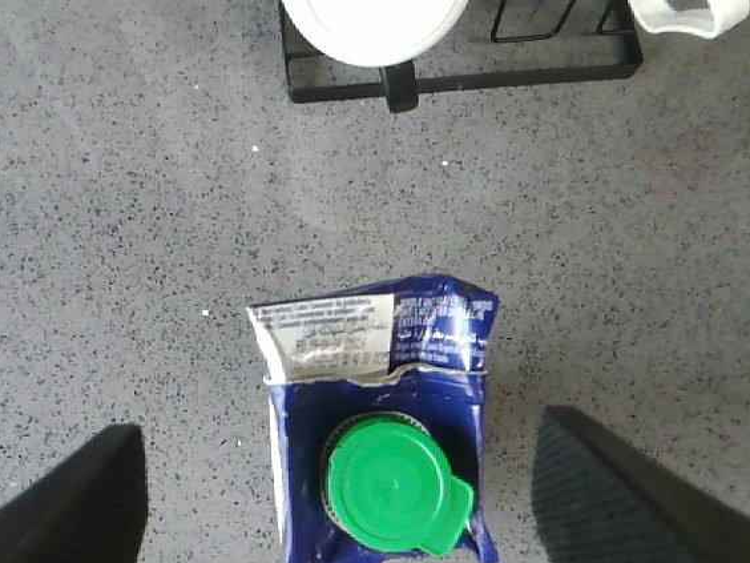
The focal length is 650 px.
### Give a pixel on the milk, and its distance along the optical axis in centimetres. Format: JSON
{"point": [376, 453], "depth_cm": 17.1}

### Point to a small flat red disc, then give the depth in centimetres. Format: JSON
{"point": null, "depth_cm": null}

